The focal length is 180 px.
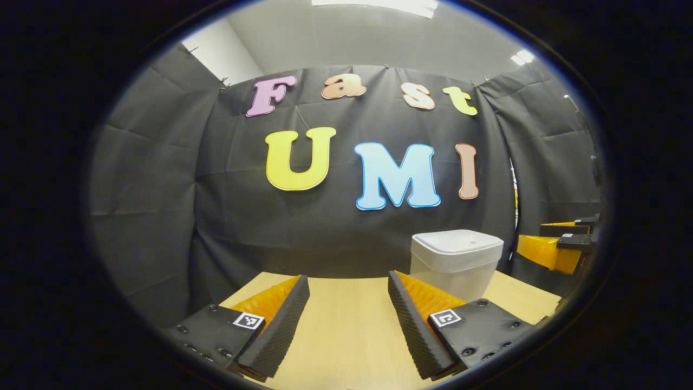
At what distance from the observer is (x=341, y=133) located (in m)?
0.792

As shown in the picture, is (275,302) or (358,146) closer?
(275,302)

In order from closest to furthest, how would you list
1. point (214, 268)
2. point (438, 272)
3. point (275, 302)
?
point (275, 302) < point (438, 272) < point (214, 268)

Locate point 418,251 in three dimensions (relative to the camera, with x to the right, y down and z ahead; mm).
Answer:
(212, 168, 445)

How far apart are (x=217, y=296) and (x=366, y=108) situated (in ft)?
5.227

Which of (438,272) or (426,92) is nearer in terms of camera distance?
(438,272)

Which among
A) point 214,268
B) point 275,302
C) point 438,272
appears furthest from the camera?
point 214,268

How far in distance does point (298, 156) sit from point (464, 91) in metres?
1.343

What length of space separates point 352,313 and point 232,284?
74.8 centimetres

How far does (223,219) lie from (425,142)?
116.4 cm

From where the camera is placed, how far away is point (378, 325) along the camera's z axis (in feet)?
1.274

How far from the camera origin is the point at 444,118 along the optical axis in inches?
31.57

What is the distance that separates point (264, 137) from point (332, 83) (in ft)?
1.812

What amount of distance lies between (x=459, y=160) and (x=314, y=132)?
79.3 centimetres

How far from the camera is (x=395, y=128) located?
79.4cm

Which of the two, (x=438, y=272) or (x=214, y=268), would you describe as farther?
(x=214, y=268)

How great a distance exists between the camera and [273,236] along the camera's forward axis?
2.463 feet

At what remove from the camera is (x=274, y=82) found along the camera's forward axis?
0.838 meters

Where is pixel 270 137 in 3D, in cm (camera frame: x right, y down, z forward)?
(-37.9, -35.6, 77.5)

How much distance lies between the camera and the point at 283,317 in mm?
75

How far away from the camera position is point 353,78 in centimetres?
83.4

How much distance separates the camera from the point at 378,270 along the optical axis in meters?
0.751

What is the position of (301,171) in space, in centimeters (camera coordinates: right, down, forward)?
(-20.0, -14.8, 78.0)
